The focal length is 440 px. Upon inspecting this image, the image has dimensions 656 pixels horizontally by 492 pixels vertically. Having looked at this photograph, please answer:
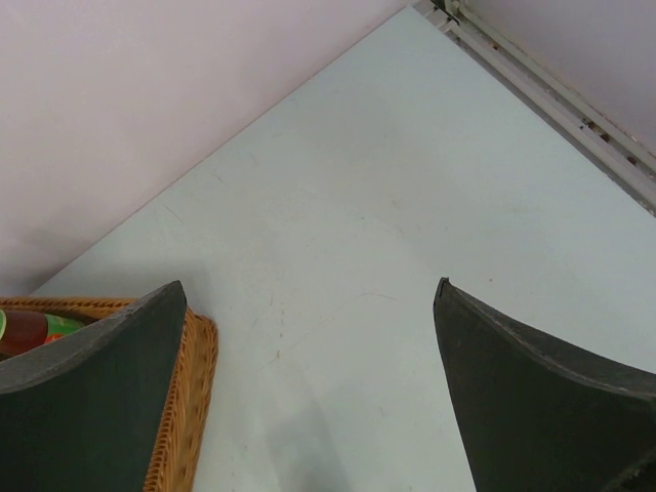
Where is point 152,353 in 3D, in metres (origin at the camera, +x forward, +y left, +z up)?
(0.117, 0.047, -0.029)

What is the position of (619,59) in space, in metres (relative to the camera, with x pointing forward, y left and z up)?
(0.412, -0.268, 0.171)

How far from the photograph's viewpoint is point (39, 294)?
2.161 ft

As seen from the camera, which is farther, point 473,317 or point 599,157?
point 599,157

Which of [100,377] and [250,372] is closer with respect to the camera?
[100,377]

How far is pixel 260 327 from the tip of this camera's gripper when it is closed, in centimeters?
36.2

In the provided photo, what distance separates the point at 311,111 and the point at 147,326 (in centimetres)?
51.2

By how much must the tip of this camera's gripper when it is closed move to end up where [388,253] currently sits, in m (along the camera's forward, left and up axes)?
(0.324, -0.071, 0.009)

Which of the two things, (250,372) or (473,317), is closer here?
(473,317)

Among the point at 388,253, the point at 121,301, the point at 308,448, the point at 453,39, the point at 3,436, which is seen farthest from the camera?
the point at 453,39

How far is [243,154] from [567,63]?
0.398 meters

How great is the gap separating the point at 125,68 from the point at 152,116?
71 millimetres

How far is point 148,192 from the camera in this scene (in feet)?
2.063

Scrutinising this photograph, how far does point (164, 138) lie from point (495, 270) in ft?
1.431

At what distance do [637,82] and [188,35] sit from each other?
455mm

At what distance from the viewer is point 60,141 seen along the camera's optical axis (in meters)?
0.512

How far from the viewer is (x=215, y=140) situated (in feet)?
2.023

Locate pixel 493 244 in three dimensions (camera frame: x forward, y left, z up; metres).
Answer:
(0.436, -0.161, 0.001)

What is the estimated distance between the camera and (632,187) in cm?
41.9

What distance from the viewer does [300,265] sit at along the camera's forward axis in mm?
507

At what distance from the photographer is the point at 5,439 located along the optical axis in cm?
5.9

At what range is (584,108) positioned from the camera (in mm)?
487

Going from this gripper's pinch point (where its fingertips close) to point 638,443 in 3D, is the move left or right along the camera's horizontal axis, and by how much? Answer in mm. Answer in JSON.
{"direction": "right", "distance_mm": 49}

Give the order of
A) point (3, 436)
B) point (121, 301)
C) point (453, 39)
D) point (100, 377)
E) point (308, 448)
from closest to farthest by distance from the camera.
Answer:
point (3, 436), point (100, 377), point (308, 448), point (121, 301), point (453, 39)

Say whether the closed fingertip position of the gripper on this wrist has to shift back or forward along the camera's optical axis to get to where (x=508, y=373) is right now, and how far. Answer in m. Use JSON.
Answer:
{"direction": "back", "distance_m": 0.052}

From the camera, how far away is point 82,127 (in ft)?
1.678

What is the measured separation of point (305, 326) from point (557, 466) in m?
0.406
